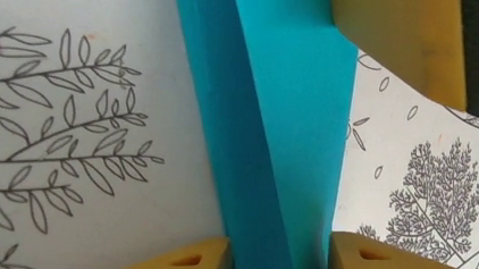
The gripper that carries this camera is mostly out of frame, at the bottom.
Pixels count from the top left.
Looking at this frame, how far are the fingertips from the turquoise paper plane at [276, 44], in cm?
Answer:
4.4 cm
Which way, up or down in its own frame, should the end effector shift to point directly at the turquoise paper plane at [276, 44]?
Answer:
up
